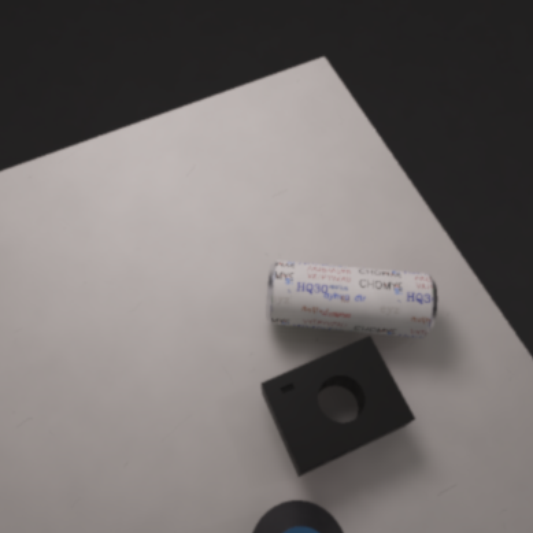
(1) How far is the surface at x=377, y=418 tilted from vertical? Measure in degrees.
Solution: Approx. 90 degrees
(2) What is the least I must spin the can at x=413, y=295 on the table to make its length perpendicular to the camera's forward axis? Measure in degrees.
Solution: Approx. 6 degrees
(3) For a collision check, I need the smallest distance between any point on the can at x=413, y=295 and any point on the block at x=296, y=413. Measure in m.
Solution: Approx. 0.006 m
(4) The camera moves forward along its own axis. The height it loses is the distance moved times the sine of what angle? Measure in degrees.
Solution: Approx. 65 degrees
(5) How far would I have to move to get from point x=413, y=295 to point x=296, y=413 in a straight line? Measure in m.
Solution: Approx. 0.128 m
